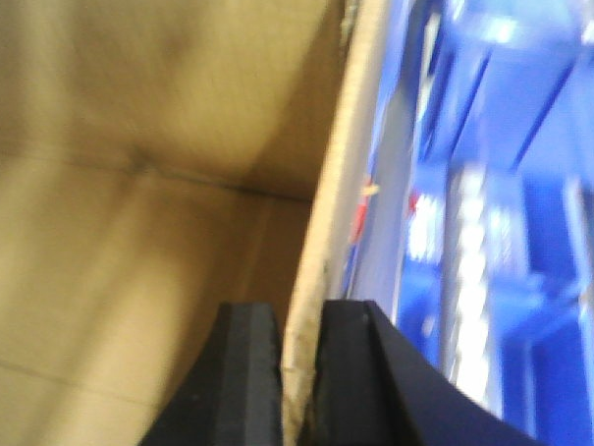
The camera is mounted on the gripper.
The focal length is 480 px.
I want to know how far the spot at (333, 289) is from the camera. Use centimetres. Depth: 13.0 centimetres.
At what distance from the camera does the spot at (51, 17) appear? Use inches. It's about 9.8 inches away.
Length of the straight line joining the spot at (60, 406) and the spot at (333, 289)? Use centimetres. That's roughly 21.6 centimetres.
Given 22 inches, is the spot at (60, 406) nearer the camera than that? yes
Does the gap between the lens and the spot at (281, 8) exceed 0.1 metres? yes
